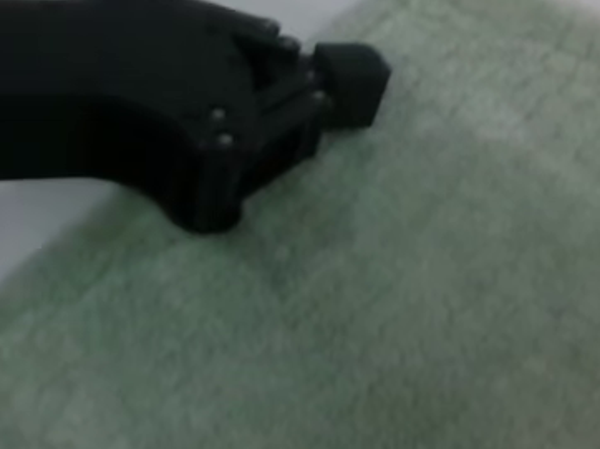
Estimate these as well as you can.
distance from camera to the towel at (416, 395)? Somewhere near 24.3 centimeters.
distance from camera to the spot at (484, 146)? Somewhere near 27.9 centimeters.
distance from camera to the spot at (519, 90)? Somewhere near 28.7 centimeters.
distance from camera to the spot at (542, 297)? Somewhere near 25.3 centimeters.
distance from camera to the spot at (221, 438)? Somewhere near 24.2 centimeters.
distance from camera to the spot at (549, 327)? Somewhere near 24.9 centimeters.
